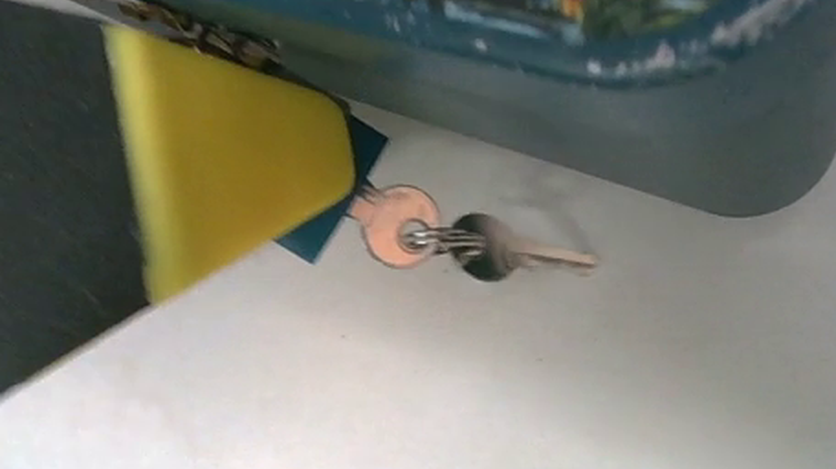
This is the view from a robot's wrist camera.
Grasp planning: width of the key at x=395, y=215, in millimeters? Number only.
18
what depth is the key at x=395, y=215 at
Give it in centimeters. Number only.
16.0
